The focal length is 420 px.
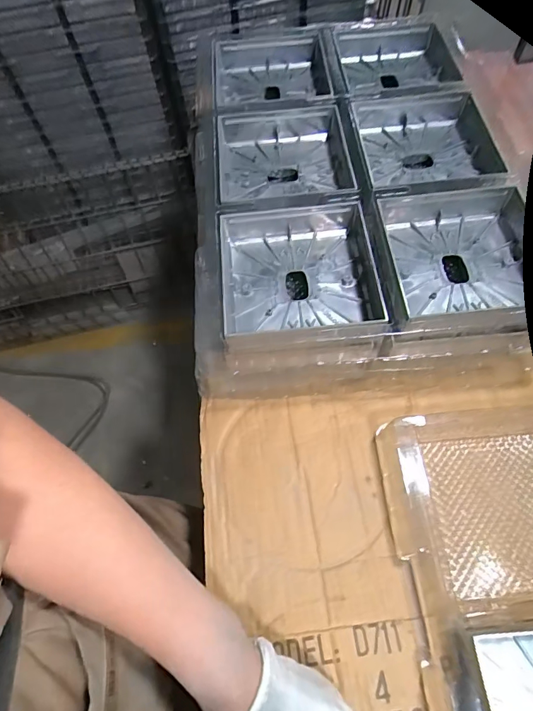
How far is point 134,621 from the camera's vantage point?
0.252 meters

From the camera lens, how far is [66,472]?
26.5 centimetres

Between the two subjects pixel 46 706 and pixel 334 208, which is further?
pixel 334 208

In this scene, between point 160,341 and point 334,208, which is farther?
point 160,341

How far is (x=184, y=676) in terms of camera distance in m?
0.252

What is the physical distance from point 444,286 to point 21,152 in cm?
107.8

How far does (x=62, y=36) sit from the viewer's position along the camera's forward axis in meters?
0.841

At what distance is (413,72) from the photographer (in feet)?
1.922

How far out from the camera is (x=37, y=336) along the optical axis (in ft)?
4.184

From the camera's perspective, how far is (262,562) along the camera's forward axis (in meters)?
0.363

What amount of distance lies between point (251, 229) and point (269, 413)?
185mm

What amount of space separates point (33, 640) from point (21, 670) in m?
0.016

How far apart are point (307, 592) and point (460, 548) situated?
0.139 meters

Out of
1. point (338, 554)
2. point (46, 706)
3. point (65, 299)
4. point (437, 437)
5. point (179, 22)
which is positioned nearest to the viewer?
point (46, 706)

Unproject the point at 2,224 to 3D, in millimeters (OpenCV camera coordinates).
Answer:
(-630, -313, 1002)

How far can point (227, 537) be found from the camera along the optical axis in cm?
37.3

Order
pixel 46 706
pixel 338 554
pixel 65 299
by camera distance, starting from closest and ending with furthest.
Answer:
pixel 46 706, pixel 338 554, pixel 65 299

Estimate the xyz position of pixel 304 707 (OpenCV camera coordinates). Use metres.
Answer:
(0.024, 0.217, 0.258)

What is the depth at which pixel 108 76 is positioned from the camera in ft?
3.054

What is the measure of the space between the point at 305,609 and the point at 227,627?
0.331 ft

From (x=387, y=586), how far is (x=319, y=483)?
98mm

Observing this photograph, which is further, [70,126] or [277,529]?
[70,126]

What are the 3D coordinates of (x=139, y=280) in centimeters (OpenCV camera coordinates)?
(-35.0, -20.9, 116.0)
